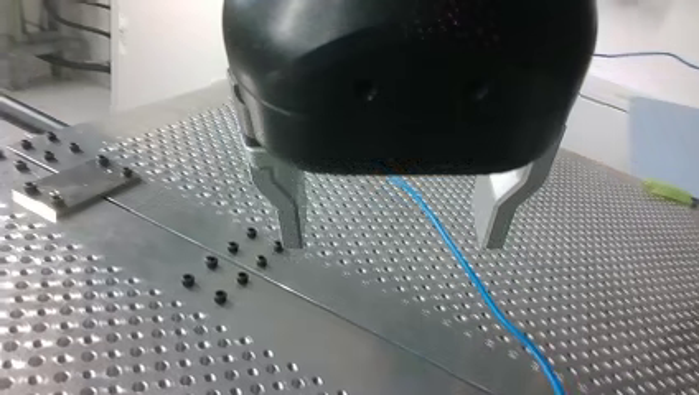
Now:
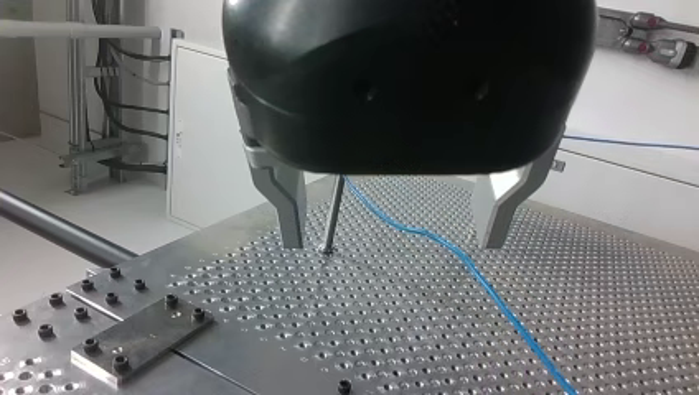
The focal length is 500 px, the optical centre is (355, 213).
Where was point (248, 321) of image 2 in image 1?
[172, 182]
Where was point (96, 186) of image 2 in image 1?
[36, 82]
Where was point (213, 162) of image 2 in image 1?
[158, 62]
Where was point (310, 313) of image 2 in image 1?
[230, 181]
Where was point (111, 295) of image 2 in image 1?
[48, 153]
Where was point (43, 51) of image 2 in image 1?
out of view
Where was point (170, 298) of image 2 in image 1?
[102, 158]
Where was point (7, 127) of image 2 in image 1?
out of view
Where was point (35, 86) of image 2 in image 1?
out of view
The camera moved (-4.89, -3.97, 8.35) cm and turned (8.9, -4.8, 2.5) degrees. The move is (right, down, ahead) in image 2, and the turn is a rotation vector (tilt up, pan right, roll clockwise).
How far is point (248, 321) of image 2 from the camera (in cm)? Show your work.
Match in image 1: (172, 182)
Lens distortion: small
Corrected for the turn = (172, 182) rotated by (-8.9, 4.8, -2.5) degrees = (218, 267)
Parallax in y = 267 - 321 = -54 px
Pixels from centre = 267 - 213 = 54 px
Depth = (focal length × move down - pixels from centre × move ahead) / parallax = (500 × (-3.97) - 54 × 8.35) / (-54) = (-1985 - 450.9) / (-54) = -2435.9 / (-54) = 45.1 cm
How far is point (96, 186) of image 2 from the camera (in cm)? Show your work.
Match in image 1: (36, 82)
Lens distortion: small
Corrected for the turn = (36, 82) rotated by (-8.9, 4.8, -2.5) degrees = (96, 179)
Parallax in y = 179 - 186 = -7 px, too small to triangulate
Estimated depth ≈ 217.1 cm
